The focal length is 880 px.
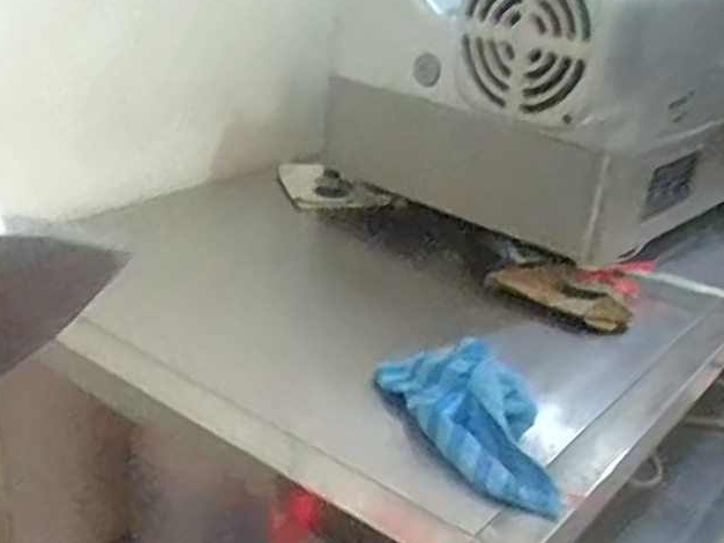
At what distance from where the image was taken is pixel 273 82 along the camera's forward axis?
1248mm

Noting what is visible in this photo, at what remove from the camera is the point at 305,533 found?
627 millimetres

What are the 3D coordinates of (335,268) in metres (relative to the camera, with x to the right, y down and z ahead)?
(-0.036, -0.004, 1.194)

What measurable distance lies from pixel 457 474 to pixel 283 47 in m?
0.773

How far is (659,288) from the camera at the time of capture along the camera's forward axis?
97.1 centimetres

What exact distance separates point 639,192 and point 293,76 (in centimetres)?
51.4

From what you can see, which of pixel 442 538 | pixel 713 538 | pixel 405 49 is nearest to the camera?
pixel 442 538

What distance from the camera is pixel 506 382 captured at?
2.265ft

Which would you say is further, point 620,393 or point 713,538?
point 713,538

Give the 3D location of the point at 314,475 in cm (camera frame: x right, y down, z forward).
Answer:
(-3.3, 14.4, 62.2)

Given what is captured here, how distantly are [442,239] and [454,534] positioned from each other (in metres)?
0.544

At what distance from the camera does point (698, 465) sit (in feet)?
4.705

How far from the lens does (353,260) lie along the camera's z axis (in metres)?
1.176

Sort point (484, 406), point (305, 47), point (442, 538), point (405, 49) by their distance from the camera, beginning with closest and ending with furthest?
point (442, 538) < point (484, 406) < point (405, 49) < point (305, 47)

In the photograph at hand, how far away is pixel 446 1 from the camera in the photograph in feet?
3.101

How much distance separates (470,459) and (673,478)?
937mm

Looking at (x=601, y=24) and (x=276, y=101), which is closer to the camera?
(x=601, y=24)

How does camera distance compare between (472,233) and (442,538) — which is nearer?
(442,538)

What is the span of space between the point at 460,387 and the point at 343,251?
524mm

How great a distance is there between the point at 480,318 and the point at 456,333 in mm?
48

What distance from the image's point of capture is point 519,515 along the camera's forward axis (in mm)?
611

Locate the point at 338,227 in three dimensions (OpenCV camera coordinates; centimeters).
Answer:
(-3.0, -5.8, 115.8)

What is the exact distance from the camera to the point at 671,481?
4.735 ft
